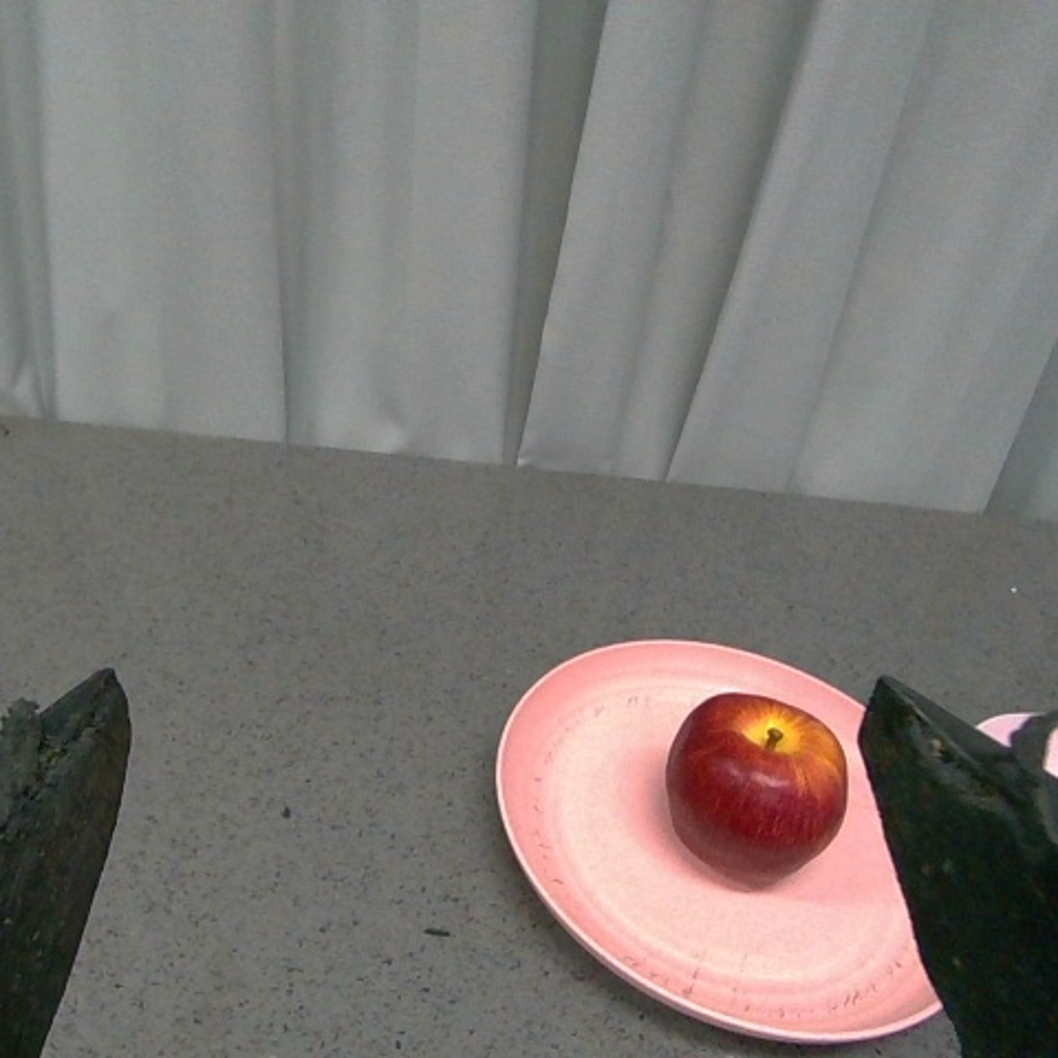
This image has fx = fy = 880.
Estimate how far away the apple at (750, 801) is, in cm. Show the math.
True size: about 8.1 cm
Edge pixels: (726, 874), (783, 704)
Size in the image = sqrt((783 - 726)^2 + (874 - 704)^2) = 179 px
Distance = focal length * true size / size in the image = 880 * 8.1 / 179 = 39.8 cm
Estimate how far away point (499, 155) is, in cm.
61.6
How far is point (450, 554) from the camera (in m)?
0.634
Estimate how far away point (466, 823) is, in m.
0.436
